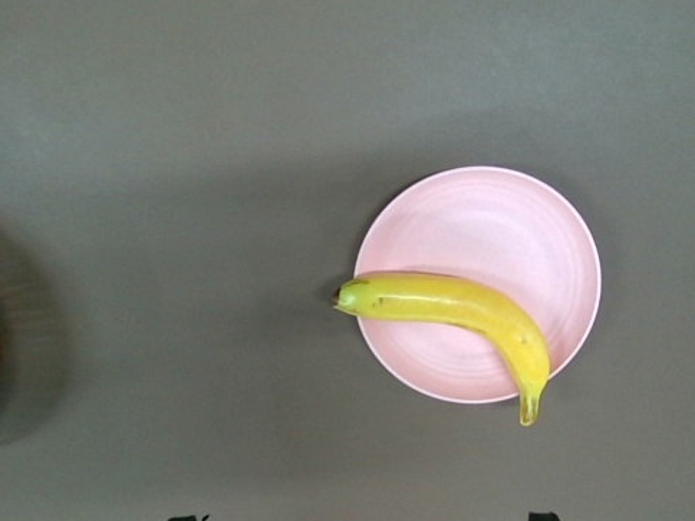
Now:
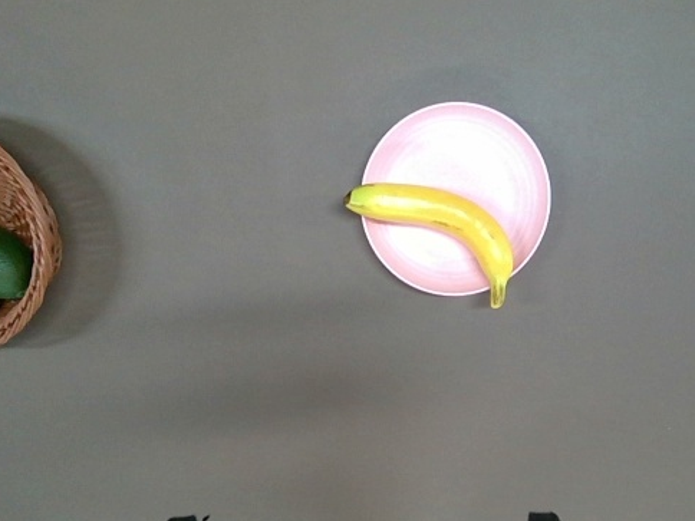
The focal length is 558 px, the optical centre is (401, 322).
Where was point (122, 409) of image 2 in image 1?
[90, 513]
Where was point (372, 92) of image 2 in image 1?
[367, 148]
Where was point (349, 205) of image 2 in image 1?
[339, 307]
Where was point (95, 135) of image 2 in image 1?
[21, 207]
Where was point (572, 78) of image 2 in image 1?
[635, 124]
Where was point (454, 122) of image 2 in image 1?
[475, 188]
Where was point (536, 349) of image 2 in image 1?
[574, 454]
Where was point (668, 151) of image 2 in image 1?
out of view
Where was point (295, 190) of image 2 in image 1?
[273, 271]
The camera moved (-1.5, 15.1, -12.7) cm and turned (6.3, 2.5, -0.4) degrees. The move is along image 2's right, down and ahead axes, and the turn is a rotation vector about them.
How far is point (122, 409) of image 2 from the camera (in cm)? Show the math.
Same point in image 1: (90, 513)
Lens distortion: small
Corrected for the turn = (90, 513) rotated by (-6.3, -2.5, 0.4) degrees = (40, 588)
Disparity in y = 588 − 409 = 179 px
Pixels from centre = 588 − 322 = 266 px
Depth = (focal length × move down − pixels from centre × move ahead) ÷ disparity = (558 × 15.1 − 266 × (-12.7)) ÷ 179 = (8425.8 − (-3378.2)) ÷ 179 = 11804 ÷ 179 = 65.9 cm
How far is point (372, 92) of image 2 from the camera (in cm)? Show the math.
Same point in image 1: (367, 148)
Lens distortion: small
Corrected for the turn = (367, 148) rotated by (-6.3, -2.5, 0.4) degrees = (345, 213)
Disparity in y = 213 − 92 = 121 px
Pixels from centre = 213 − 322 = -109 px
Depth = (focal length × move down − pixels from centre × move ahead) ÷ disparity = (558 × 15.1 − (-109) × (-12.7)) ÷ 121 = (8425.8 − 1384.3) ÷ 121 = 7041.5 ÷ 121 = 58.2 cm
